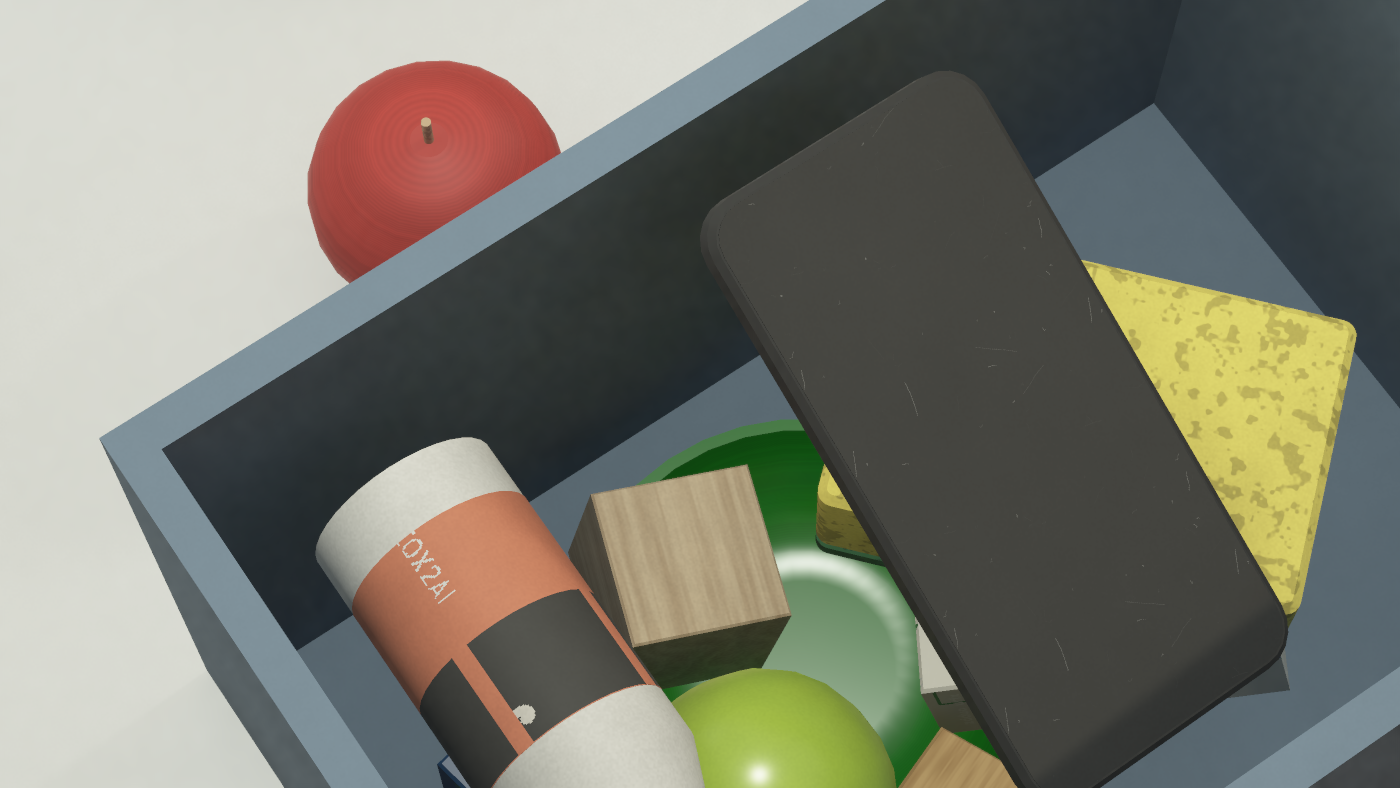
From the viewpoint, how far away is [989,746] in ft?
2.83

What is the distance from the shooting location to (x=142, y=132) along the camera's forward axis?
3.098 feet

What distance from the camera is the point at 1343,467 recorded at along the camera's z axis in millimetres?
907

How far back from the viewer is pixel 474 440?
755mm

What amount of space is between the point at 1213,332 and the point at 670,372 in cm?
15.6

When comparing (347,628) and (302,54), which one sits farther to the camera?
(302,54)

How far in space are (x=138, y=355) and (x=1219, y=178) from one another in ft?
0.94

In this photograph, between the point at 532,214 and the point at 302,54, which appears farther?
the point at 302,54

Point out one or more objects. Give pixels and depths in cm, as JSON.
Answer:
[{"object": "phone", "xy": [995, 435], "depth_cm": 74.6}]

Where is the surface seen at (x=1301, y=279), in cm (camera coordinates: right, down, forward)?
(15.7, -3.0, 92.2)

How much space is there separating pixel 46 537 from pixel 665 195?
0.704 ft

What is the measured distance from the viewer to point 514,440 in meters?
0.86

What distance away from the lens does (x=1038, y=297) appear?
751 millimetres

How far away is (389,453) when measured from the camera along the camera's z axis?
81.4cm

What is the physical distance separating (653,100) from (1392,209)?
197mm

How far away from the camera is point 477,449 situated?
75.3 centimetres

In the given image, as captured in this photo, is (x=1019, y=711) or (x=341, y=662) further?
(x=341, y=662)

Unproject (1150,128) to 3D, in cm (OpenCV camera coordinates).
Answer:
(12.0, -7.1, 94.1)
